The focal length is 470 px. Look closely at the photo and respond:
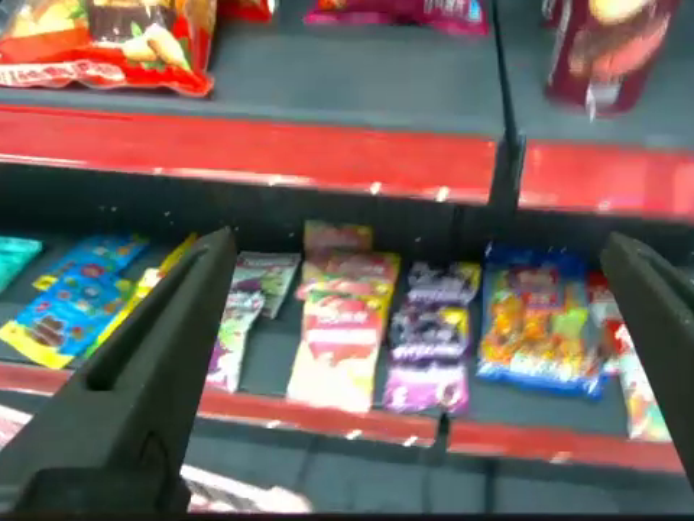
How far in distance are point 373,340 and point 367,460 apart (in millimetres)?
177

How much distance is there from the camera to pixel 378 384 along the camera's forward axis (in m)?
0.631

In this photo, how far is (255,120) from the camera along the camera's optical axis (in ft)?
1.076

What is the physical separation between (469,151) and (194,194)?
2.071 ft

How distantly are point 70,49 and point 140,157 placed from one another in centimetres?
9.3

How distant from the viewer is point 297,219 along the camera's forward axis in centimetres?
81.1

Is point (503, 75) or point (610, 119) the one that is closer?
point (610, 119)

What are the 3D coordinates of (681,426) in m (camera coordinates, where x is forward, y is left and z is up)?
(0.090, -0.068, -0.034)

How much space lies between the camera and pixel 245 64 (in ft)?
1.277

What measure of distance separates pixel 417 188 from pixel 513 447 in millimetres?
444

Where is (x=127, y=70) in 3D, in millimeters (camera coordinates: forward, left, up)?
(357, 156, 137)

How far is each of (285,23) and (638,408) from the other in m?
0.616

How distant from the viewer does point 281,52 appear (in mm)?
404

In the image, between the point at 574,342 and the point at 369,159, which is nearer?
the point at 369,159

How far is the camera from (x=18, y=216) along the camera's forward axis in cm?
96.4

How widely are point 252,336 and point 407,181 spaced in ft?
1.496

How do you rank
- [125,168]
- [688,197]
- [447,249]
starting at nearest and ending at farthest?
[688,197] → [125,168] → [447,249]

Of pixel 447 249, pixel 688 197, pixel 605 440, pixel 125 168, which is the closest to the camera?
pixel 688 197

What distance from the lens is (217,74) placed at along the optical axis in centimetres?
37.6

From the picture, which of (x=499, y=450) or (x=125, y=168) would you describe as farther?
(x=499, y=450)

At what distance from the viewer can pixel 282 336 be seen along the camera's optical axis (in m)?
0.701

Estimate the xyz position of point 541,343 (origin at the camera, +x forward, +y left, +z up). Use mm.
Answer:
(628, -268, -114)

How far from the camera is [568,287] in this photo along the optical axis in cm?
68.6
